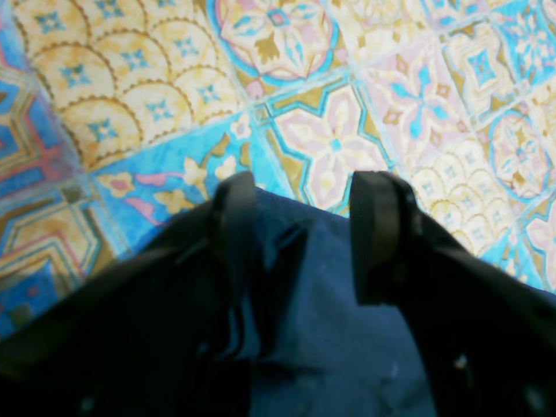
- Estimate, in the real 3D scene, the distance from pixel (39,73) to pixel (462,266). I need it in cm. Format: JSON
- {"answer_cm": 19.5}
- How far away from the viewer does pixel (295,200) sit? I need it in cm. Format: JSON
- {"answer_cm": 18.4}
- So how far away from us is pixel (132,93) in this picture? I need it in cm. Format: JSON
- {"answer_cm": 17.2}
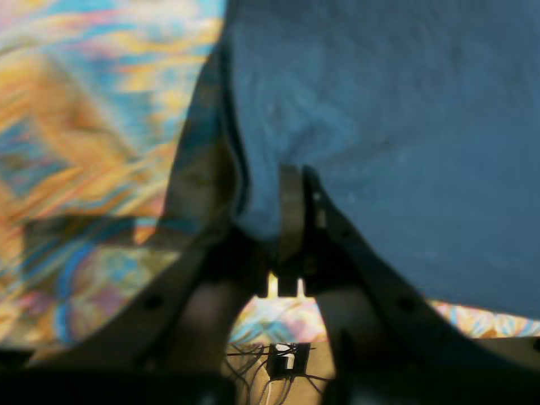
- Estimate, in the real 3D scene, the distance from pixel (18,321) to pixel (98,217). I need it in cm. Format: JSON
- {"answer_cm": 5.9}
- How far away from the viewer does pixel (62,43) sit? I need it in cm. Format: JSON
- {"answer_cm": 14.3}
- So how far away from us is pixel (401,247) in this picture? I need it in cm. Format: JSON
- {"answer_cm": 17.9}
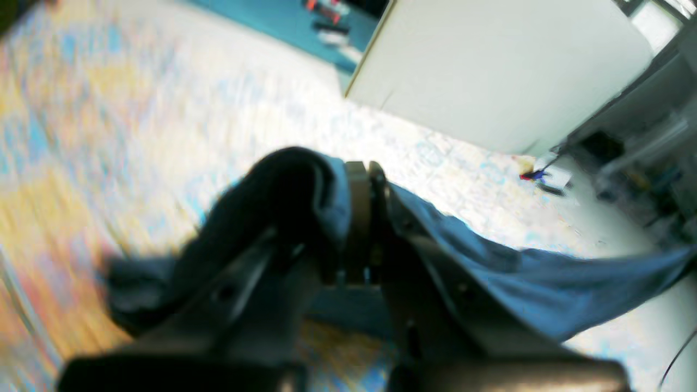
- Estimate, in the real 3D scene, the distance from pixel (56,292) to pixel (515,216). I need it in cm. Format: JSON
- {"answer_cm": 86.7}
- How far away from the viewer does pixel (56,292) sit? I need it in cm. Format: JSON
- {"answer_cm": 28.8}
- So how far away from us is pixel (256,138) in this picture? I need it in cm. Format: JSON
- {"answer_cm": 54.0}
